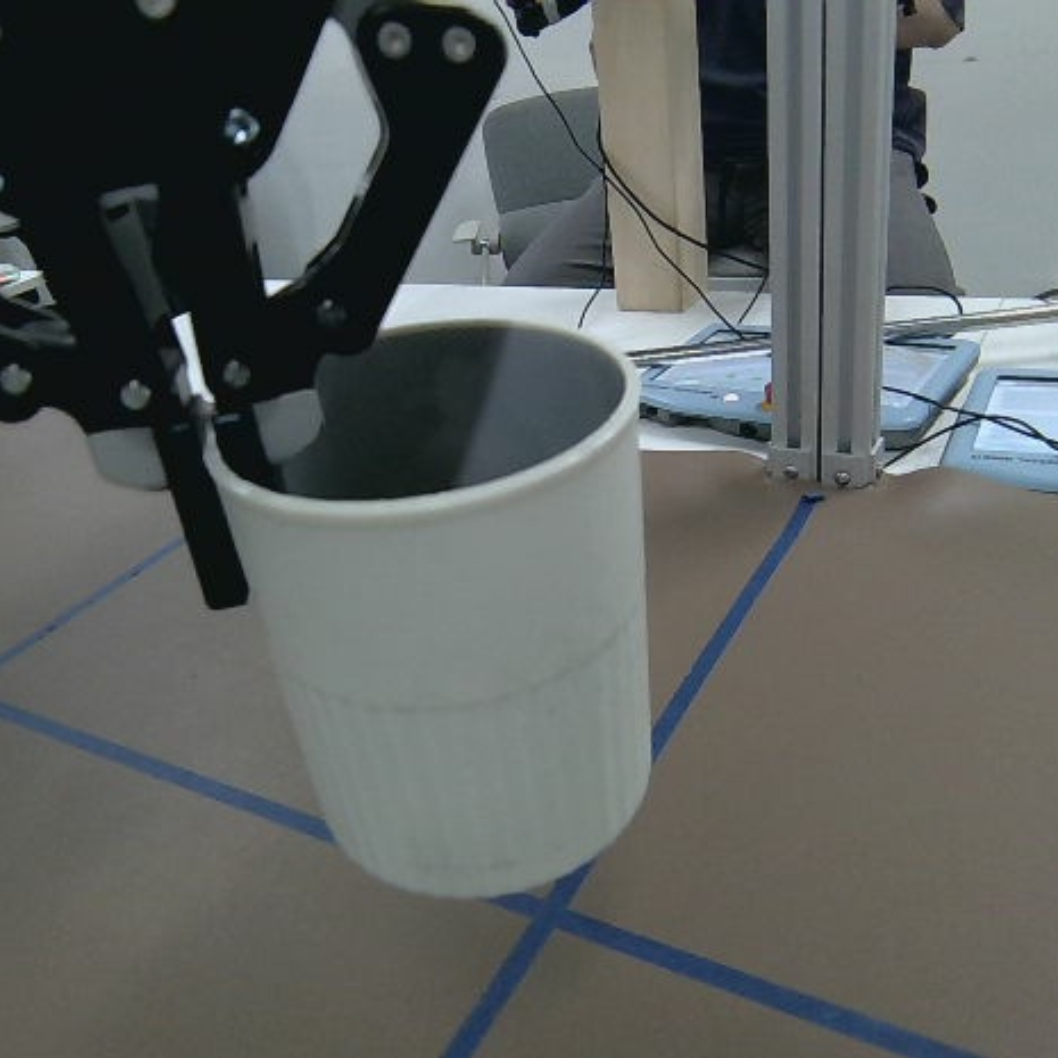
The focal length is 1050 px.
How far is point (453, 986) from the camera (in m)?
0.385
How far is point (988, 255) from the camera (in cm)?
237.4
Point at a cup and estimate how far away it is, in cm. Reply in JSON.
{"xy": [444, 556], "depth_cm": 19.2}
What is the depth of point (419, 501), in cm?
18.7
